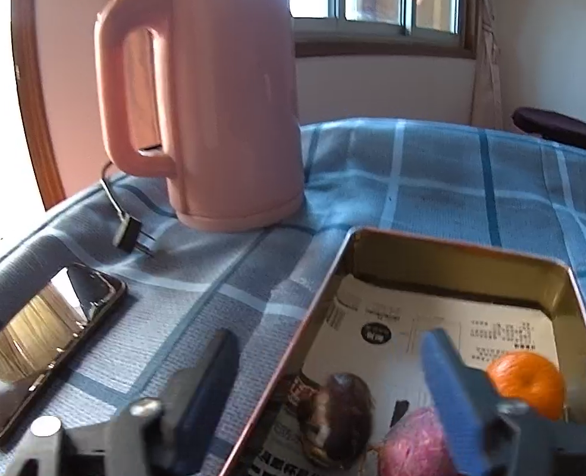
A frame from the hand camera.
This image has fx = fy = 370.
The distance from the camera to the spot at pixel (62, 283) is 24.9 cm.
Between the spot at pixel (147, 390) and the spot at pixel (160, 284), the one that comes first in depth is the spot at pixel (147, 390).
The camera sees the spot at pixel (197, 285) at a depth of 25.2 cm.
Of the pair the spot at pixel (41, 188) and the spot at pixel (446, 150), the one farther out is the spot at pixel (41, 188).
